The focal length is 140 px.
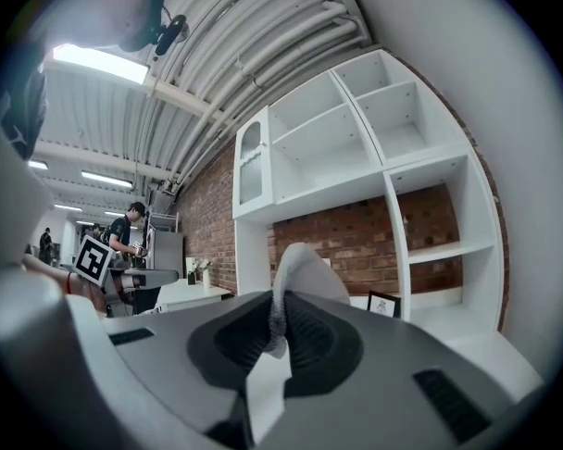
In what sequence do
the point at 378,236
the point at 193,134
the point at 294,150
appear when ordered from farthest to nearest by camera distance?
the point at 193,134 > the point at 294,150 > the point at 378,236

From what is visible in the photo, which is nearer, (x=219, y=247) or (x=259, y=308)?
(x=259, y=308)

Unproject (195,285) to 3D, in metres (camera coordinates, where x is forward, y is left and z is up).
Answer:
(1.388, 0.979, -0.700)

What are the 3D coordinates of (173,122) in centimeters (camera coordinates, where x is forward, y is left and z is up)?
(148.7, 162.0, 152.7)

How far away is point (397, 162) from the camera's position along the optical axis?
0.309 metres

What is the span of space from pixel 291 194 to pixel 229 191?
1009mm

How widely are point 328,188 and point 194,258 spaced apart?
1.957m

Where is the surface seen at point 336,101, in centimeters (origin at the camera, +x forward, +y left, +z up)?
(63.5, -33.0, 73.7)

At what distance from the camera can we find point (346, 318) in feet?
0.211

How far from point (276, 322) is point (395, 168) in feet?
1.503

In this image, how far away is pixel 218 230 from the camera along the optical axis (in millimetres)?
1511

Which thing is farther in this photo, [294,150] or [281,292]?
[294,150]

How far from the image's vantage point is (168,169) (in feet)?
8.307

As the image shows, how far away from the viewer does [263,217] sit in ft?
2.491

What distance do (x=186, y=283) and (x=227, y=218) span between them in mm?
1005

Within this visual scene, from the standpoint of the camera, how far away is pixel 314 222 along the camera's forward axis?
79.3 cm

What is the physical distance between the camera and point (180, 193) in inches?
120.28

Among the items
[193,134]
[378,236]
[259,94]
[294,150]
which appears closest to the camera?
[378,236]

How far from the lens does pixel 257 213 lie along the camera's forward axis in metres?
0.674

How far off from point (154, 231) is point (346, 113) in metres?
2.829

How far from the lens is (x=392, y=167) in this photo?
31.9 centimetres

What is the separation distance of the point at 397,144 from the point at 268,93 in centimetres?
128.6
